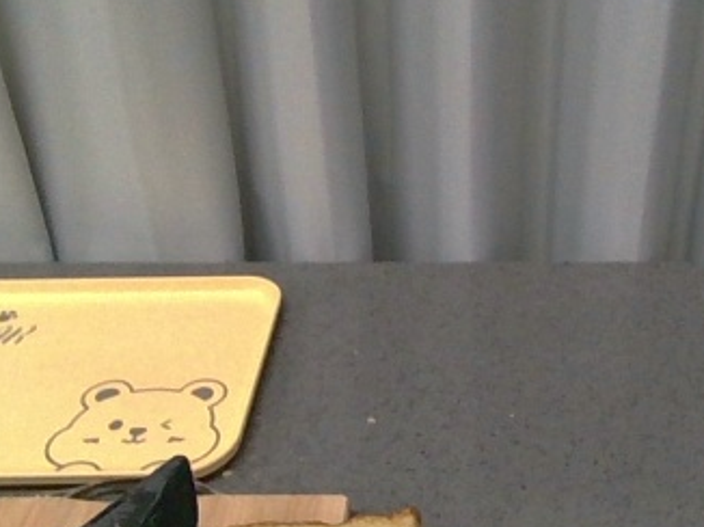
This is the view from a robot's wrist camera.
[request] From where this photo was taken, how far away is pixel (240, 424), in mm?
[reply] approximately 544 millimetres
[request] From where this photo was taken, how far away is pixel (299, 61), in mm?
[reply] approximately 675 millimetres
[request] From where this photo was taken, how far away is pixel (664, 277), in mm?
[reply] approximately 691 millimetres
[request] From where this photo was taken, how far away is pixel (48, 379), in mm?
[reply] approximately 620 millimetres
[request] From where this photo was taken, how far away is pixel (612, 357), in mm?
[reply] approximately 595 millimetres
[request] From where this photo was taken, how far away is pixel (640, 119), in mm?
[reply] approximately 661 millimetres
